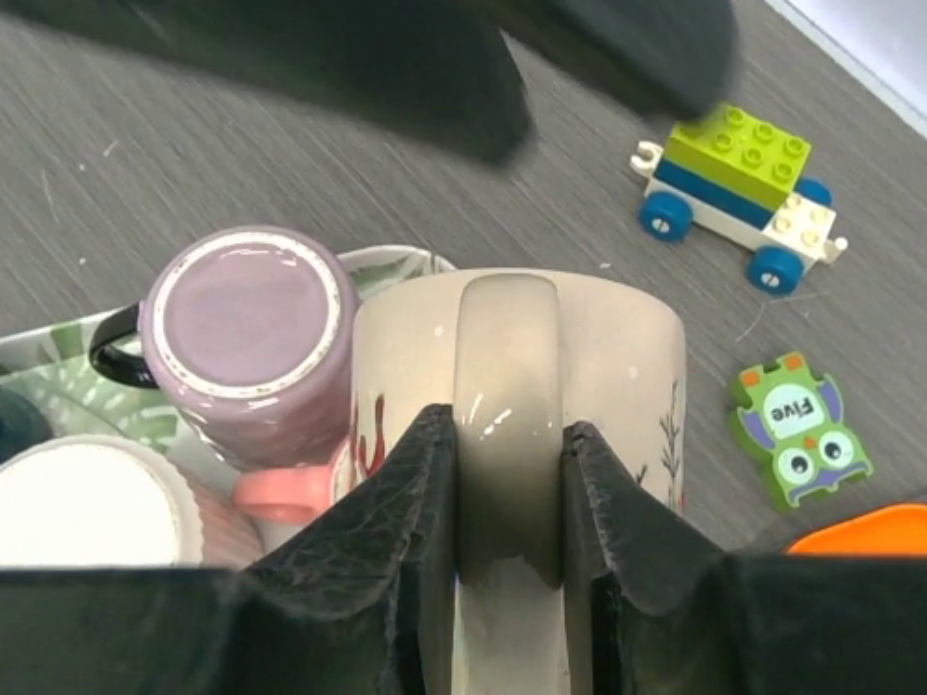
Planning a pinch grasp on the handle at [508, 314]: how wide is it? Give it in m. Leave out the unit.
0.017
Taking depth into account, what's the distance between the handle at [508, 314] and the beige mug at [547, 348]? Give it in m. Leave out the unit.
0.009
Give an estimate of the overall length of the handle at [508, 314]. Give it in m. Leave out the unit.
0.049
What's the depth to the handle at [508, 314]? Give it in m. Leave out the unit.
0.138
